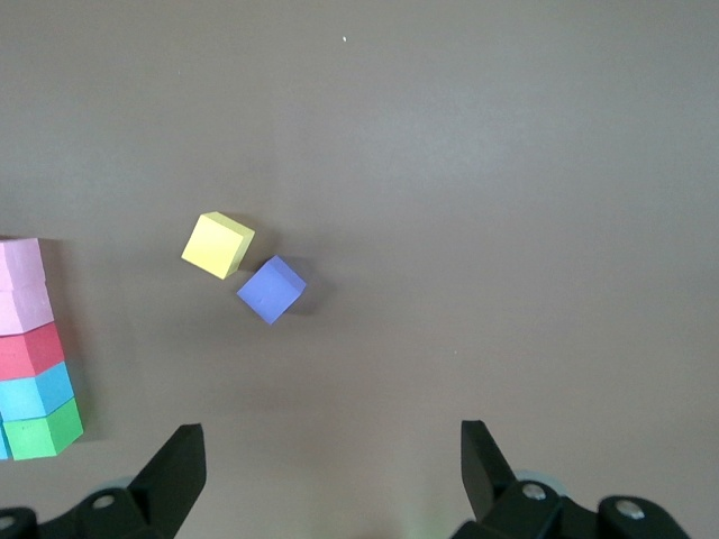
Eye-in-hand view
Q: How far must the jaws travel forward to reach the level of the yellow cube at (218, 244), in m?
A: 0.391 meters
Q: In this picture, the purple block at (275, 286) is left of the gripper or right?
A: Left
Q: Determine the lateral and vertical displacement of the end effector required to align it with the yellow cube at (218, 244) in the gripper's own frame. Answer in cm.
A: Left 16.6 centimeters and up 4.9 centimeters
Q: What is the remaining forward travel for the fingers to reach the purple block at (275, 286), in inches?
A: 15.6 inches
